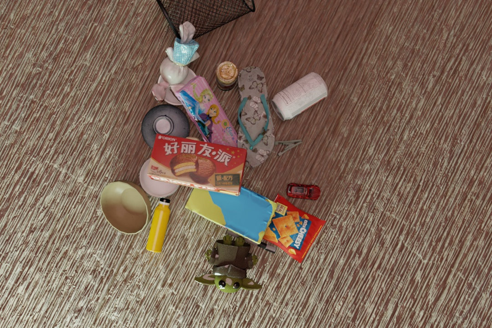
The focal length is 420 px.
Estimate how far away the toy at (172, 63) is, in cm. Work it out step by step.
Edge pixels: (193, 25), (167, 102)
Real size ≈ 21.0 cm
Size in the image = √((193 - 167)² + (102 - 25)²) = 81 px
Distance = focal length · real size / size in the image = 420 · 21.0 / 81 = 108.9 cm
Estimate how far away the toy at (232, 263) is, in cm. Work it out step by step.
Edge pixels: (196, 281), (254, 281)
Real size ≈ 15.5 cm
Size in the image = 254 - 196 = 58 px
Distance = focal length · real size / size in the image = 420 · 15.5 / 58 = 112.2 cm
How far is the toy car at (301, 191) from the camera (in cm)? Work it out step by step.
Edge pixels: (286, 190), (320, 193)
Real size ≈ 9.3 cm
Size in the image = √((320 - 286)² + (193 - 190)²) = 34 px
Distance = focal length · real size / size in the image = 420 · 9.3 / 34 = 114.9 cm
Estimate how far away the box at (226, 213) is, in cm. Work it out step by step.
Edge pixels: (193, 189), (268, 225)
Real size ≈ 22.1 cm
Size in the image = √((268 - 193)² + (225 - 189)²) = 83 px
Distance = focal length · real size / size in the image = 420 · 22.1 / 83 = 111.8 cm
